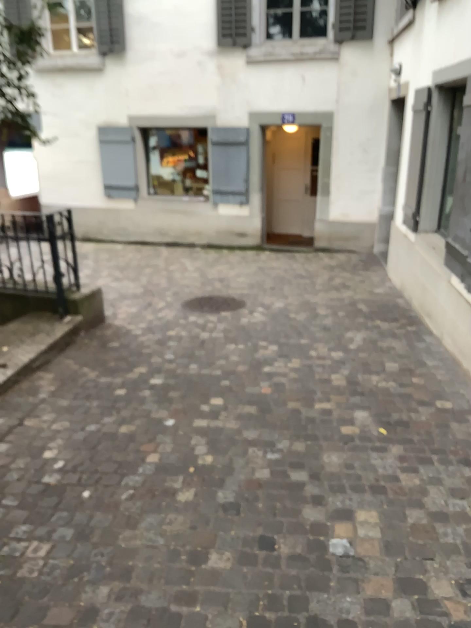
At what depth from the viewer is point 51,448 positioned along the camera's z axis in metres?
3.00

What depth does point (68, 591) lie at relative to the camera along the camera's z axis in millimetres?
1979

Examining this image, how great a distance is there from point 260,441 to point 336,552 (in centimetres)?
95

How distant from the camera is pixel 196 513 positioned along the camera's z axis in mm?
2391

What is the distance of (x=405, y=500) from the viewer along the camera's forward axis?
2404mm

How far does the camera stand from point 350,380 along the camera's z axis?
149 inches

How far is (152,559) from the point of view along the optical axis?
212 cm

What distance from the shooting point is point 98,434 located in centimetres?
315

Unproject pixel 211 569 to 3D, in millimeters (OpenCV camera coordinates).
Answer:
(-91, 1017, 2057)

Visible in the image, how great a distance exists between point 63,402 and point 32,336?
4.45ft

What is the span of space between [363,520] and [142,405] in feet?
5.65

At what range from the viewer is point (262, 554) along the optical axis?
2.12 metres

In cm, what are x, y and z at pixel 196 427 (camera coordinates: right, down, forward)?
(-23, 72, 320)

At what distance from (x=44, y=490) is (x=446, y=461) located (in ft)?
6.63

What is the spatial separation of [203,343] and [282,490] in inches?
90.8

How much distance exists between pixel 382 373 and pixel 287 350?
2.83 feet

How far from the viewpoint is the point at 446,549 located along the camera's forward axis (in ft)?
6.88

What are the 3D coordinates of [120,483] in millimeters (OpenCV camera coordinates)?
(-571, 880, 2645)
